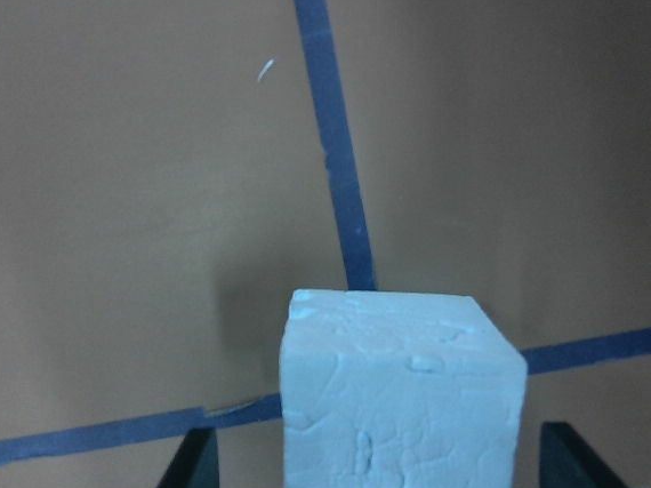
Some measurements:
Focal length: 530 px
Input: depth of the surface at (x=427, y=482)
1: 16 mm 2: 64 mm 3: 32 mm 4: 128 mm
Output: 4: 128 mm
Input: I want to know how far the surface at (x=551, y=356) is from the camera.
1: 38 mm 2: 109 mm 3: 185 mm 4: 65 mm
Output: 3: 185 mm
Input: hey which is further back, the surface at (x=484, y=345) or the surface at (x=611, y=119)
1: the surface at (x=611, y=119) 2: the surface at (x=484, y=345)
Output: 1: the surface at (x=611, y=119)
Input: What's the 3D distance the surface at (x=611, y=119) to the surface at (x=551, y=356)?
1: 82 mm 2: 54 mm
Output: 1: 82 mm
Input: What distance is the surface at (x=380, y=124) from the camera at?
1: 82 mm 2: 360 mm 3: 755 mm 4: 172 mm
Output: 4: 172 mm
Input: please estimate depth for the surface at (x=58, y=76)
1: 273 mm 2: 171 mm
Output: 2: 171 mm
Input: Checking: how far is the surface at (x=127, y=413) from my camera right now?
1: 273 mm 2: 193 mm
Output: 2: 193 mm
